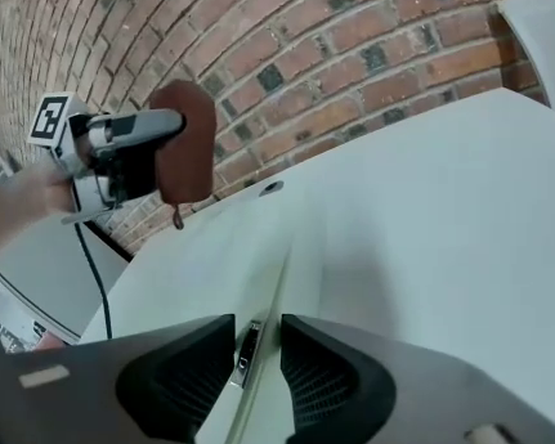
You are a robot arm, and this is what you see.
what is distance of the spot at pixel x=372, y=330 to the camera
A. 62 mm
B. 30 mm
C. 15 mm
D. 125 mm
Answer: D
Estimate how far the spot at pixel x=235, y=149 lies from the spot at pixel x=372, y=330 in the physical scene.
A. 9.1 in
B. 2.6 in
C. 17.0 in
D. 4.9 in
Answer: C
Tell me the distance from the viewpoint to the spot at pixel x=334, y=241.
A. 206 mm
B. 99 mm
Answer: A
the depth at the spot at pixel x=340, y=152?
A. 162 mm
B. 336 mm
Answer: B
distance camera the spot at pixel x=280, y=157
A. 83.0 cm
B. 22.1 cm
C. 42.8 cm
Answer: C
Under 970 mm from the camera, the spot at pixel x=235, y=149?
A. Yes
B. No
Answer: A
